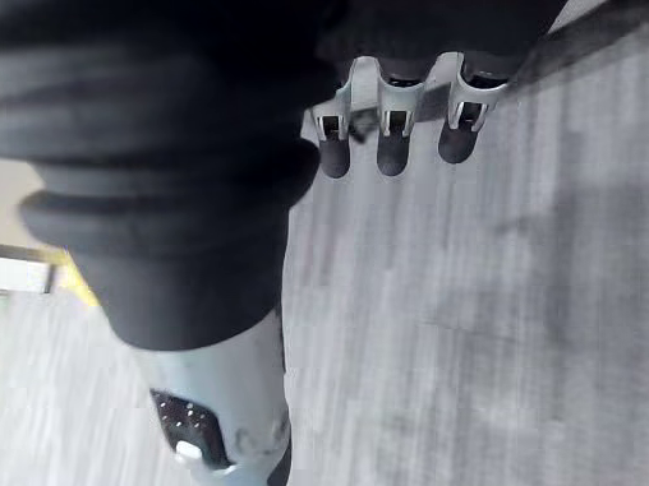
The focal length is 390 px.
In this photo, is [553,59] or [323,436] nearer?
[553,59]

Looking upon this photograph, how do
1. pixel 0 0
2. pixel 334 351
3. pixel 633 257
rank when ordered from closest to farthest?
pixel 0 0, pixel 633 257, pixel 334 351

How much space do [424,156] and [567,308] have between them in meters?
0.380

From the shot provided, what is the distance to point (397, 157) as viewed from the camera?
0.166 metres

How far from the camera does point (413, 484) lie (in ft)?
2.139

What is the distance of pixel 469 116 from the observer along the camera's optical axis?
4.75 inches

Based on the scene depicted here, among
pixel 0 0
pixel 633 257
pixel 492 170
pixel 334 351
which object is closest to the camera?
pixel 0 0

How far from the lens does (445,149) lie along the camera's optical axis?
0.170 meters

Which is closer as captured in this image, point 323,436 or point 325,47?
point 325,47

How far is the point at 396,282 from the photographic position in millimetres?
755

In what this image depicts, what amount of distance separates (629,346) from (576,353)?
2.46 inches

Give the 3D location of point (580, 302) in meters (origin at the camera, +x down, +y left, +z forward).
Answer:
(0.084, -0.360, 0.527)

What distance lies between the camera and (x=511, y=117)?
64.8 centimetres

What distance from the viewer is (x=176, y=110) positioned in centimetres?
4.0

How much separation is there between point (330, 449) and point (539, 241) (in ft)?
1.888

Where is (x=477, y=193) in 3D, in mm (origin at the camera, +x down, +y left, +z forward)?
(-88, -269, 669)

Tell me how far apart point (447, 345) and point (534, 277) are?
0.600 feet

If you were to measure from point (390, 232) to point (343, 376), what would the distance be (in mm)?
318

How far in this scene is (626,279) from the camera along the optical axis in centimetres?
49.3

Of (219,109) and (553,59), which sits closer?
(219,109)

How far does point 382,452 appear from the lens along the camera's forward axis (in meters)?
0.708

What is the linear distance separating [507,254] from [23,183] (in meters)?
1.109

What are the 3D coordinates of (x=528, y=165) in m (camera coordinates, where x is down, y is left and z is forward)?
(-0.127, -0.332, 0.613)
